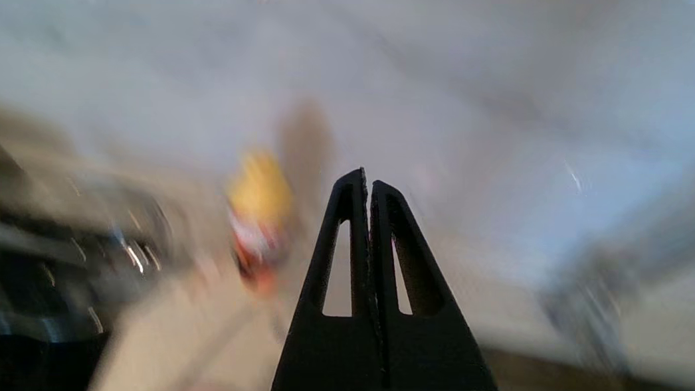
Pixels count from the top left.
The bottle at pixel 259,217 sits 37.4 cm from the camera.
The image puts the point at 320,80 at a depth of 41.5 cm.
The estimated depth of the point at 450,185 from the camera is 51.2 cm.
In camera coordinates, the point at 10,55 has a depth of 42.3 cm.
From where the picture was taken, the point at 239,14 is about 36.5 cm away.
A straight line from the bottle at pixel 259,217 to the point at 10,55 would be 32.1 cm long.
